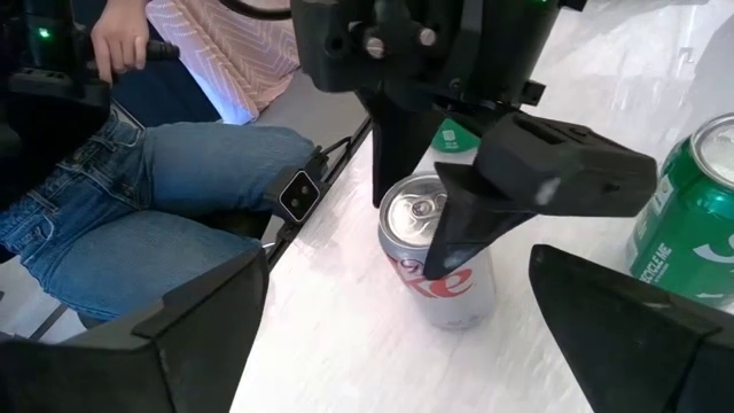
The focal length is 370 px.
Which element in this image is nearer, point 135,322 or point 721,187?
point 135,322

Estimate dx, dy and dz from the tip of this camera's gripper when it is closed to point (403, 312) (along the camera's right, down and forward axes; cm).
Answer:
(2.1, 7.2, 20.1)

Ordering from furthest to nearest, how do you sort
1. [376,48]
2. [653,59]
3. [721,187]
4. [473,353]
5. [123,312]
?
[123,312] → [653,59] → [473,353] → [721,187] → [376,48]

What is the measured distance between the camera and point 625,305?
72 millimetres

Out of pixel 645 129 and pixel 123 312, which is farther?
pixel 123 312

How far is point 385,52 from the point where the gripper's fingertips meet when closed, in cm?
7.6

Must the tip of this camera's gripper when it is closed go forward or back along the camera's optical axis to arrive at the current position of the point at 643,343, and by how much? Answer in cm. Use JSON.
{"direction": "back", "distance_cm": 4.1}

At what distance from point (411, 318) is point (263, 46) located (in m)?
1.945

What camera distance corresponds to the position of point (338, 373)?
297mm

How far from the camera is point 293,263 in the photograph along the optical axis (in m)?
0.378

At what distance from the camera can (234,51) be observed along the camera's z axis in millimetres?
1810

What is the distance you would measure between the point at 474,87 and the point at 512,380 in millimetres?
205

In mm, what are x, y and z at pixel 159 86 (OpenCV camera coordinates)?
(-995, -567, 1793)

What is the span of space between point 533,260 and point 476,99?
0.267 ft

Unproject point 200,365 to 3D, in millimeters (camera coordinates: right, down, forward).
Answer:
(-32, 31, 72)

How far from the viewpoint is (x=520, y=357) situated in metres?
0.262

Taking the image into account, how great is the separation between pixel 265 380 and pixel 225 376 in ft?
0.862

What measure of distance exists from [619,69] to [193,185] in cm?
67.5

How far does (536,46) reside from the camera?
0.155m

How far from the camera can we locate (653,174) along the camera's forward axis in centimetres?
11.7

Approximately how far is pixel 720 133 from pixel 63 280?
2.698 feet

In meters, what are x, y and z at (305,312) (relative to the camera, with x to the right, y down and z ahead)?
(-0.054, 0.100, 0.340)

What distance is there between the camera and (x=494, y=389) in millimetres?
255

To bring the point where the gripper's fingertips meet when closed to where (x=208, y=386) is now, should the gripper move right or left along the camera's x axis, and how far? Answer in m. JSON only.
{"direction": "left", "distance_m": 0.042}

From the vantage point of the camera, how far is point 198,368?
7.1 cm

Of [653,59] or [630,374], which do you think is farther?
[653,59]

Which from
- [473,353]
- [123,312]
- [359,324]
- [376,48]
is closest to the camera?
[376,48]
